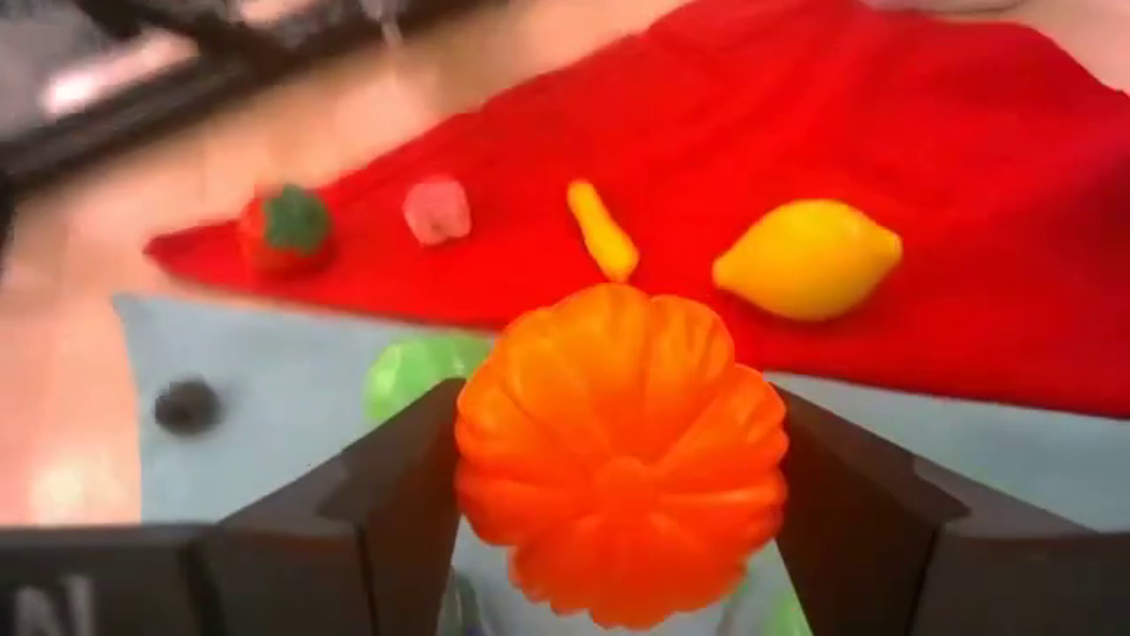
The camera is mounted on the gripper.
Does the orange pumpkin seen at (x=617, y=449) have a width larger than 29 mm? yes
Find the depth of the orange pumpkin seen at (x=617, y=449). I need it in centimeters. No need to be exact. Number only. 8
